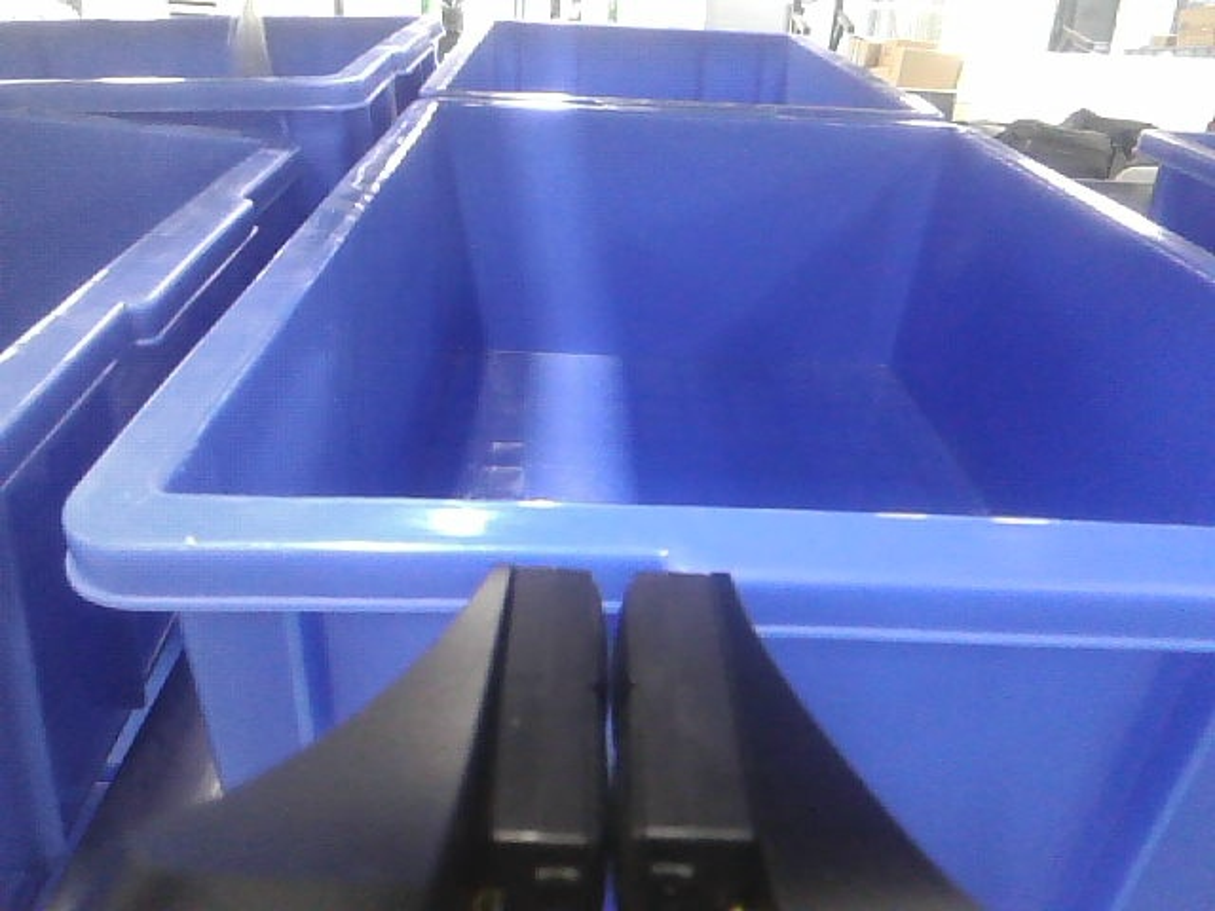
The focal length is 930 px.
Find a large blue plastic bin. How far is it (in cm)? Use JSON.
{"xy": [597, 61], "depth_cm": 102.8}
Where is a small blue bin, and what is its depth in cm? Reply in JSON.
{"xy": [1183, 200], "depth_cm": 56.1}
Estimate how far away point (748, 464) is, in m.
0.537
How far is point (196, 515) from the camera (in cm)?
18.8
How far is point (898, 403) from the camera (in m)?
0.612
